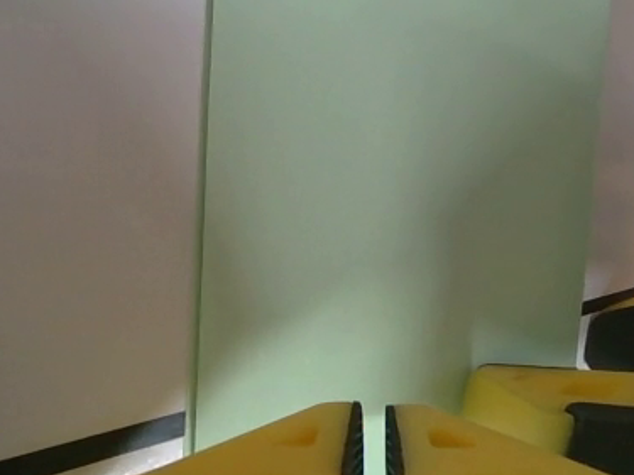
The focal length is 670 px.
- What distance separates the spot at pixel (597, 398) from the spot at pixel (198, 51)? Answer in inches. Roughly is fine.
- They're about 3 in apart.
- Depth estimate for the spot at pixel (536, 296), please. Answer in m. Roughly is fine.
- Maybe 0.16 m.
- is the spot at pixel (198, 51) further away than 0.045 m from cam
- yes
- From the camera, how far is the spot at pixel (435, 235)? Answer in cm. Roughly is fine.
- It's about 13 cm away.
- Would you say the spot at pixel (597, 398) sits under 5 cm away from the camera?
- no
